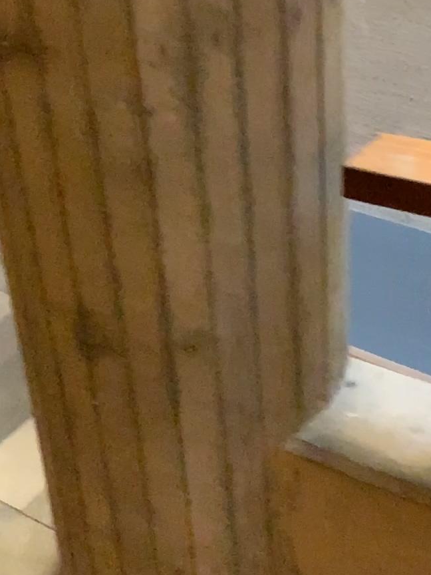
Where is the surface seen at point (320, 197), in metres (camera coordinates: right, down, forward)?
(0.14, -0.12, 1.46)

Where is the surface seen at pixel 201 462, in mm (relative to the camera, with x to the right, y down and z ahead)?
(-21, 254, 1570)

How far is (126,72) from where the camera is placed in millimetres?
1231

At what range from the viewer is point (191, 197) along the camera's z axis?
1.33 m

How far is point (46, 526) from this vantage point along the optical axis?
208 cm

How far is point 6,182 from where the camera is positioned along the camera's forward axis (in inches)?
54.8

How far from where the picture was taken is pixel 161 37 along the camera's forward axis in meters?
1.21

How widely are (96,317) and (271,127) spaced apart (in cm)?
35

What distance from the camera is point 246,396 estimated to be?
4.98 feet

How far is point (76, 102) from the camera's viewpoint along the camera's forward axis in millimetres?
1261

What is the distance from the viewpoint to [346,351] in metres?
1.72

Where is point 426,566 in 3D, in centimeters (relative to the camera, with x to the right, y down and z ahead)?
(29, 39, 155)

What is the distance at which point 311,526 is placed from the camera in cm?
165
